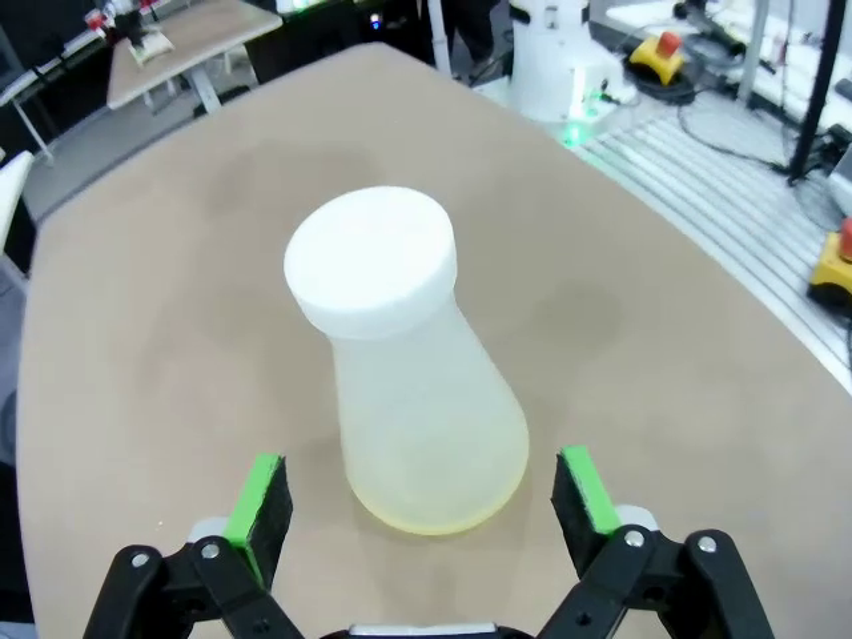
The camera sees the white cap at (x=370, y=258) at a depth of 13.1 cm.
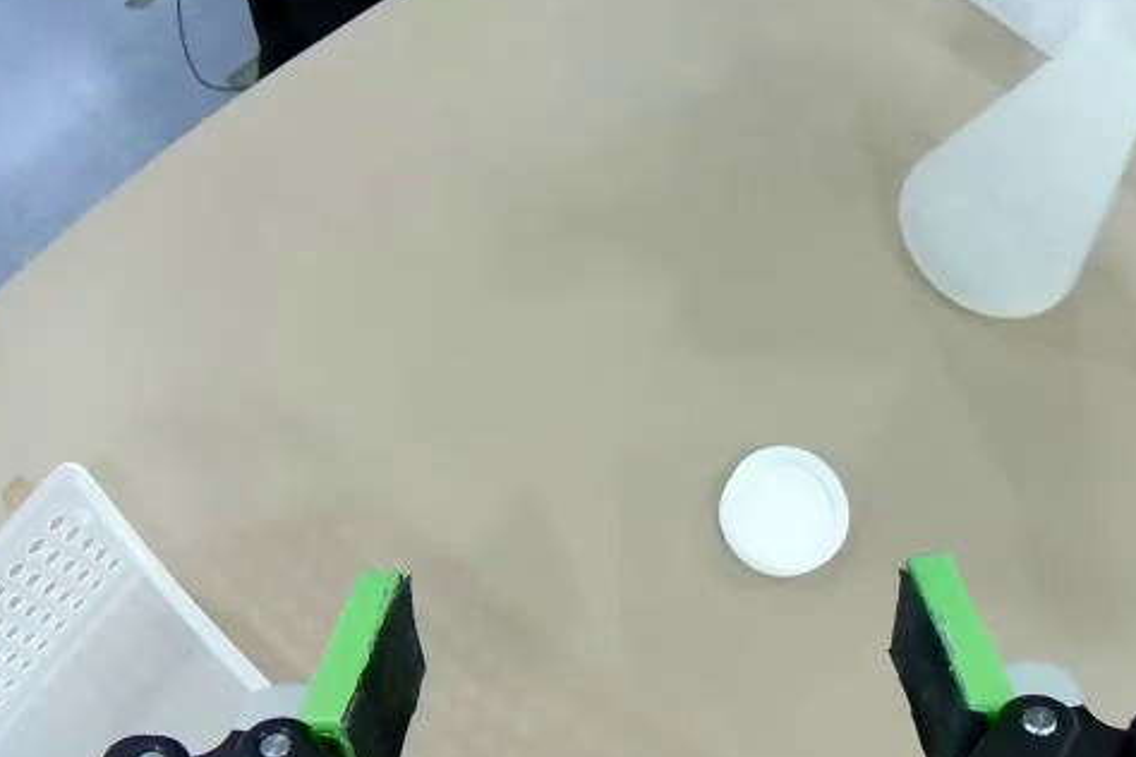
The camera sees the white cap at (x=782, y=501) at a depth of 35.1 cm.
